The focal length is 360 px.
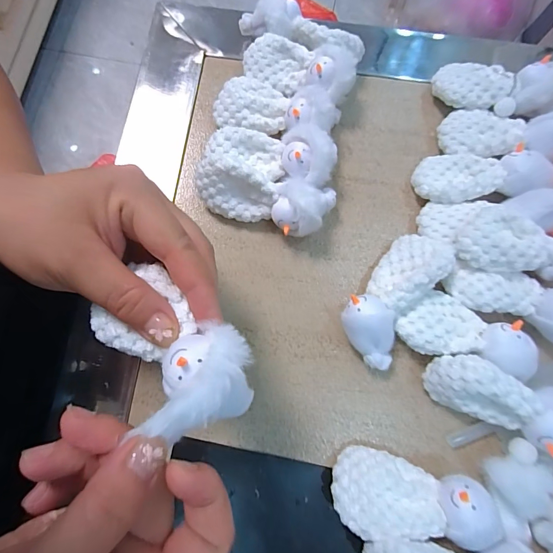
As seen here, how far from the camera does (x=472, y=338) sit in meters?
0.23

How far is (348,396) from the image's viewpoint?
0.782 feet

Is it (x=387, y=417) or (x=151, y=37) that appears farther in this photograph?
(x=151, y=37)

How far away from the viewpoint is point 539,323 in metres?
0.23

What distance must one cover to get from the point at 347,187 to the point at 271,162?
2.36 inches

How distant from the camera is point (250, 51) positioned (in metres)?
0.26

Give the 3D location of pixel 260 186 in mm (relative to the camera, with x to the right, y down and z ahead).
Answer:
(-11, -58, 227)

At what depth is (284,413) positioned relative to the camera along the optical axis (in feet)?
0.77

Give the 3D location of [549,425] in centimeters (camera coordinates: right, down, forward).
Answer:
(14.4, 7.8, 20.9)

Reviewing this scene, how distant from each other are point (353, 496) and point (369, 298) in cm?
10.9

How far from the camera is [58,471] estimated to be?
141mm

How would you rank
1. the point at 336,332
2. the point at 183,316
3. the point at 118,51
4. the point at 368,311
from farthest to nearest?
the point at 118,51
the point at 336,332
the point at 368,311
the point at 183,316

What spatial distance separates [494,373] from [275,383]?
0.403 feet

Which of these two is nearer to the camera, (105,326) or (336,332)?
(105,326)

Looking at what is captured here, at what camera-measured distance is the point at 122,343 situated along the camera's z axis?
16.1 cm

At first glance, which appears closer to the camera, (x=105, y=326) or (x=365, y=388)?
(x=105, y=326)

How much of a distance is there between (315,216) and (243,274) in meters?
0.06

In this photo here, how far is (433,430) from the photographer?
238 mm

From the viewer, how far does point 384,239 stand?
0.26 metres

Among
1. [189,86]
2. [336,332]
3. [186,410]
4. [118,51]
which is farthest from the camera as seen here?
[118,51]

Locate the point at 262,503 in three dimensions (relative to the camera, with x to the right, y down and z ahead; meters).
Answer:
(-0.009, 0.133, 0.223)

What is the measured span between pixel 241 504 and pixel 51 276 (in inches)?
6.67

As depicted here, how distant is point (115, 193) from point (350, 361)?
0.572ft
